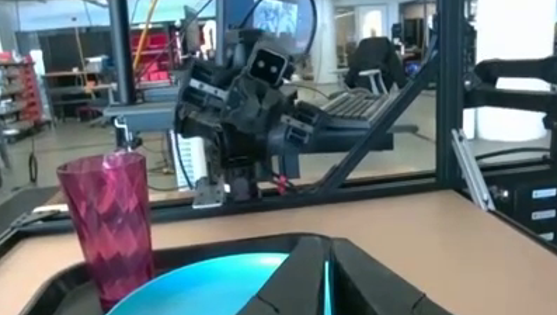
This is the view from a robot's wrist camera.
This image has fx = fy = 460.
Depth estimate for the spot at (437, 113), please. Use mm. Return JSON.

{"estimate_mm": 848}

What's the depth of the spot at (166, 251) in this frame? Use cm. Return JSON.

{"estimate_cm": 60.4}

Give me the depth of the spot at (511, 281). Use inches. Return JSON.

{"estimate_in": 19.4}

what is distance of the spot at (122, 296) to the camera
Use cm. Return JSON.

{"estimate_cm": 50.2}

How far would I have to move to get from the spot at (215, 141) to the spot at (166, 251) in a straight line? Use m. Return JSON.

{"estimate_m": 0.227}

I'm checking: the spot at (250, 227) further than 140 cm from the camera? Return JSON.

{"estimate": false}

